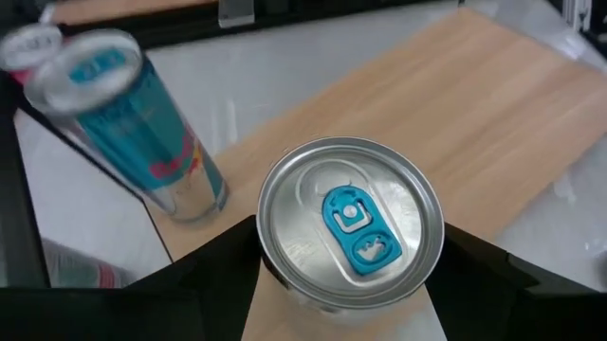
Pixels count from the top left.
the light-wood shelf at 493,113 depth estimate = 27.0 cm
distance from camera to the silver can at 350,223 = 8.8 cm
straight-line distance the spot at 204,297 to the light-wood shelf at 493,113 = 29.2 cm
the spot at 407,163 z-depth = 9.5 cm
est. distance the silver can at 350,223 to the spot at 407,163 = 2.7 cm
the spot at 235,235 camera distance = 8.6 cm
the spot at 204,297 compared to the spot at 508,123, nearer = the spot at 204,297
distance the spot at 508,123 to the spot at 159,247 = 33.4 cm
